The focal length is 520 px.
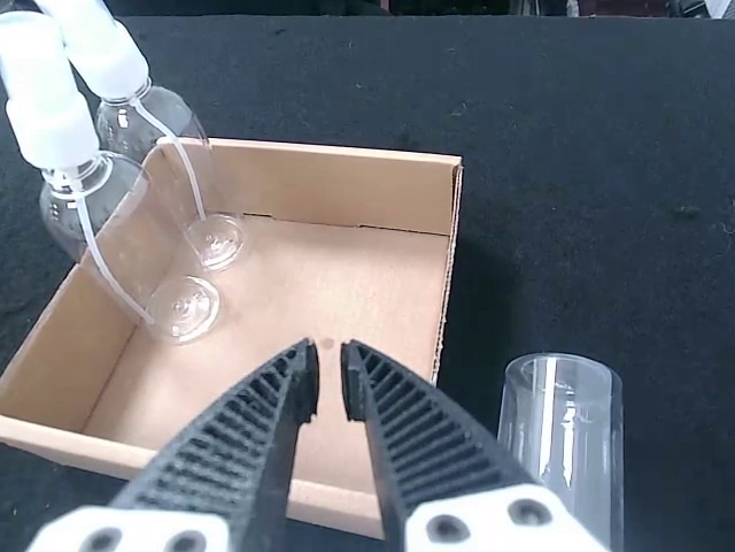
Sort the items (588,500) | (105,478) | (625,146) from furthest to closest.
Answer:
(625,146) > (105,478) > (588,500)

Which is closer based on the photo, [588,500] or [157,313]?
[588,500]

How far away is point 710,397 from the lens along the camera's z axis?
0.689ft

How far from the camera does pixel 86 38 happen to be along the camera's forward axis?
172mm

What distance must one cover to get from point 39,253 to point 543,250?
10.34 inches

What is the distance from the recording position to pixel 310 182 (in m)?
0.251

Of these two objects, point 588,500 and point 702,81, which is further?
point 702,81

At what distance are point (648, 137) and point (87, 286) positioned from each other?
292 millimetres

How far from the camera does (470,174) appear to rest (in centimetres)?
28.5

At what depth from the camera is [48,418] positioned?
21.1cm

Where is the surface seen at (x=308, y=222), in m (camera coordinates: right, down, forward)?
(-0.028, -0.026, 0.276)

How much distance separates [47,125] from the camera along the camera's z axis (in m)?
0.161

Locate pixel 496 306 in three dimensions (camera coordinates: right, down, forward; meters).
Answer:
(0.063, 0.016, 0.241)

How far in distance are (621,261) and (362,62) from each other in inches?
8.05

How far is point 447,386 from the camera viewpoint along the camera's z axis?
0.730 ft

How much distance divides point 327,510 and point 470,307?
117 mm

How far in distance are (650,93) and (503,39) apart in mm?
97

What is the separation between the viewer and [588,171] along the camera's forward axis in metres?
0.278

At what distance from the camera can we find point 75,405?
223mm

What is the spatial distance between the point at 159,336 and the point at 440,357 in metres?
0.131

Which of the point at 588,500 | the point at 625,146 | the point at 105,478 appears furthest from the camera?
the point at 625,146

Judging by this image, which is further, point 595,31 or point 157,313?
point 595,31

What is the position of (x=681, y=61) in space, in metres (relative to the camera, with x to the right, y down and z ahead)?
(0.193, -0.126, 0.313)
